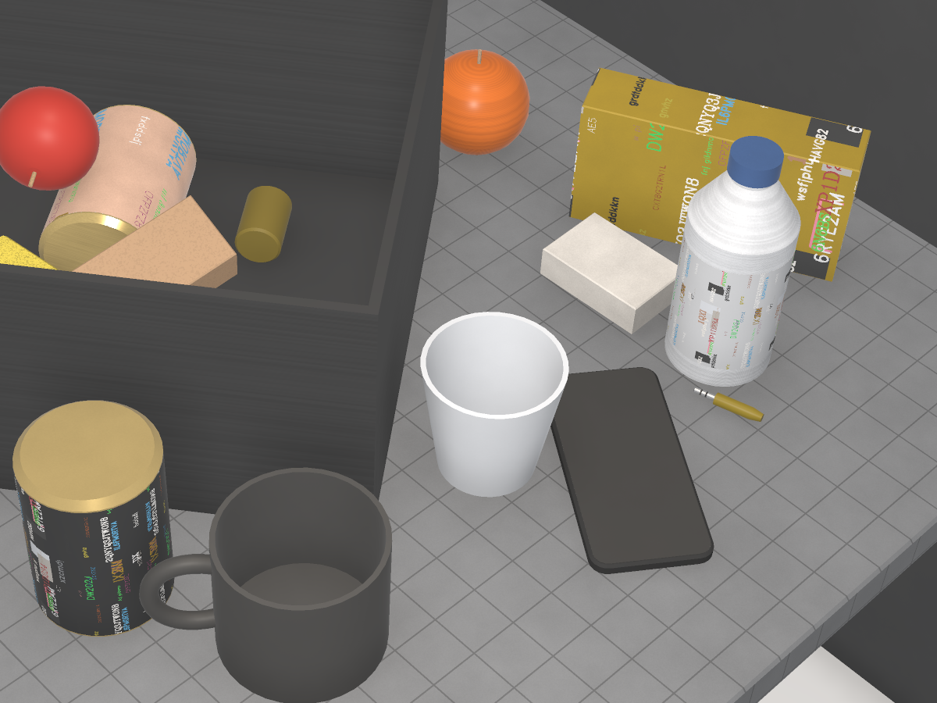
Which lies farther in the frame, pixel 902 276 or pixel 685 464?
pixel 902 276

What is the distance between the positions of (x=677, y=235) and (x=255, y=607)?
0.44m

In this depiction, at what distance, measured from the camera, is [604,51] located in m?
1.40

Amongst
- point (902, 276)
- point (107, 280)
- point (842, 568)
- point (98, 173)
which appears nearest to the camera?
point (107, 280)

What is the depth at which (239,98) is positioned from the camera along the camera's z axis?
4.118 feet

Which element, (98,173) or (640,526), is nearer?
(640,526)

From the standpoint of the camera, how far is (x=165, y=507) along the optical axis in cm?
99.9

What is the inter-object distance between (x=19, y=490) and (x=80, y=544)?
4.0 cm

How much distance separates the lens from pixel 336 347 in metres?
0.98

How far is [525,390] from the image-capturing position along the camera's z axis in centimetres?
111.9

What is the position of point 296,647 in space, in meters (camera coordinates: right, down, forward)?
(-0.085, 0.147, 0.969)

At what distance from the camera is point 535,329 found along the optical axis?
3.588ft

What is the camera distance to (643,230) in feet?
4.15

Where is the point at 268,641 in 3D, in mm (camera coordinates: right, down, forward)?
(-99, 144, 969)

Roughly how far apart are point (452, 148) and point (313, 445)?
1.076ft

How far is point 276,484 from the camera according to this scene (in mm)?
1012

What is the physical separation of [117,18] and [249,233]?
0.16 meters

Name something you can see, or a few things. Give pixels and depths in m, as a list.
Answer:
- bottle (733,269): 1.110 m
- box (611,272): 1.210 m
